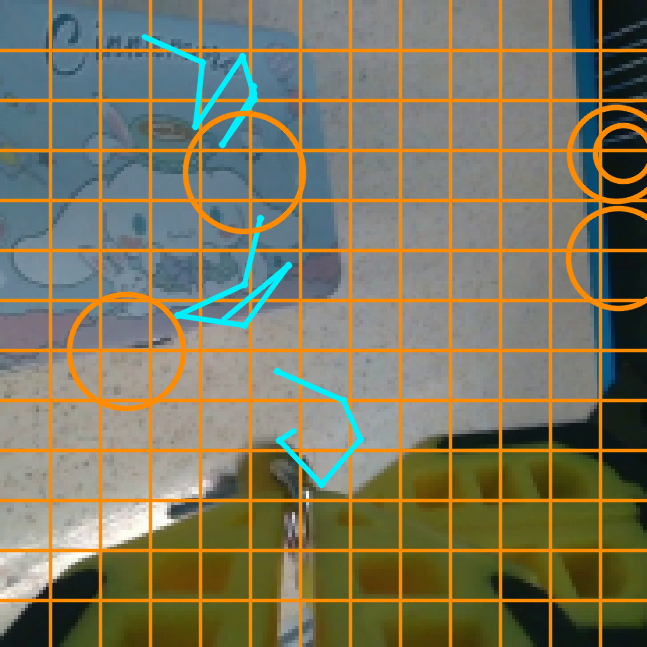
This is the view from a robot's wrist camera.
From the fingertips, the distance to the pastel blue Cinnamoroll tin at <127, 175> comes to 0.159m.
